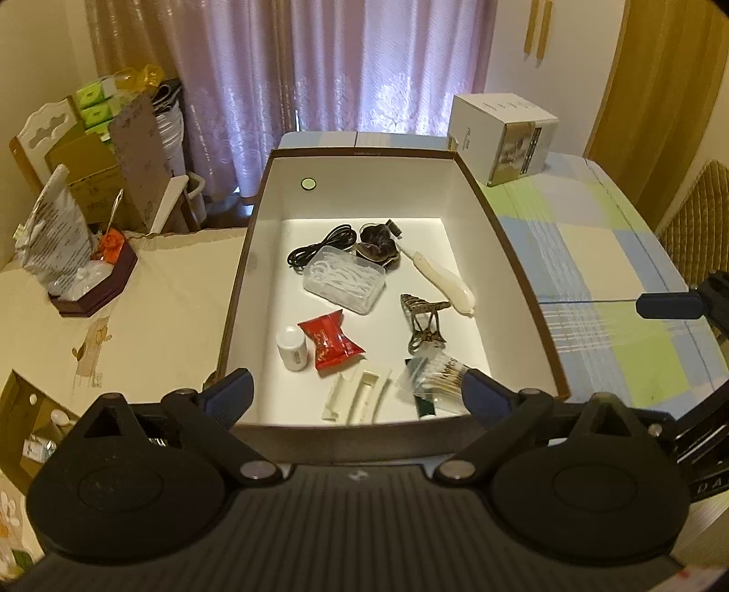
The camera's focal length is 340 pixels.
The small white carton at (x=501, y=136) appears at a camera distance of 49 centimetres.
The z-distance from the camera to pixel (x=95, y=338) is 64 centimetres.
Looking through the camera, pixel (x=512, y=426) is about 7 centimetres away.
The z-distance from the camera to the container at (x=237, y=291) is 27 centimetres.
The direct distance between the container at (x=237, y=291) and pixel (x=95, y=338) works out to 68 centimetres.
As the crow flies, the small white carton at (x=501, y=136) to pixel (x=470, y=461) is 56 centimetres.
